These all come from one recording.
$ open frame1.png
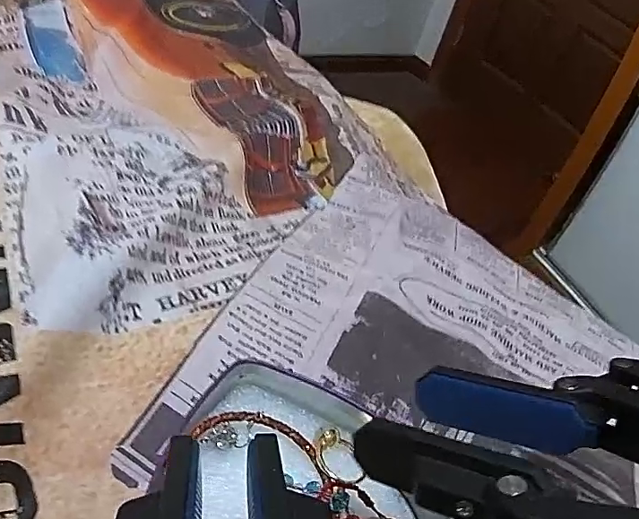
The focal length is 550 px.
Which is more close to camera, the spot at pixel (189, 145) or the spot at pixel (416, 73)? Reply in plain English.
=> The spot at pixel (189, 145), I think.
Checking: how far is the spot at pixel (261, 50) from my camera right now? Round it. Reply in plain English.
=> Around 59 centimetres.
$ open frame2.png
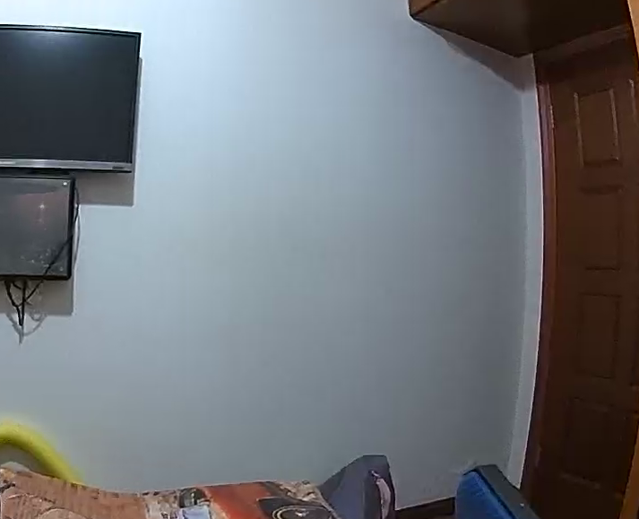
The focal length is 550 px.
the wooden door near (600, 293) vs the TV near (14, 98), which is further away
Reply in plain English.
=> The wooden door.
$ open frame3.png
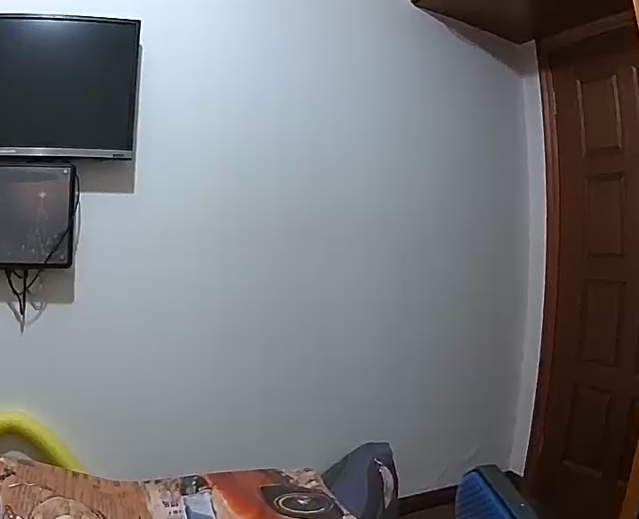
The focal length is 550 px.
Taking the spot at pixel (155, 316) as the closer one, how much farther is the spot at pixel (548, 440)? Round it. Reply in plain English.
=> Just about 59 centimetres.
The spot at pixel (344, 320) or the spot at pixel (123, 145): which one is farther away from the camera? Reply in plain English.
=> The spot at pixel (344, 320) lies farther out.
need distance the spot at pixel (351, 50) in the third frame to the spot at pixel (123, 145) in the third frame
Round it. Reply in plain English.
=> Best guess: 93 centimetres.
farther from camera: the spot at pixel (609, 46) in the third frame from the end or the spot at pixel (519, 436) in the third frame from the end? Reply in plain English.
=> The spot at pixel (609, 46) in the third frame from the end is further.
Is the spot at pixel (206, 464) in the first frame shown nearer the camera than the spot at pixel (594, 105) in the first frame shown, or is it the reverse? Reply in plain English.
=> The spot at pixel (206, 464) in the first frame shown is closest.
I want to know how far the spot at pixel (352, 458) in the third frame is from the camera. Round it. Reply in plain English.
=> It's about 173 centimetres away.
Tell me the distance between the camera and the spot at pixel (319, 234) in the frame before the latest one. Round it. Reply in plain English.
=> Maybe 186 centimetres.
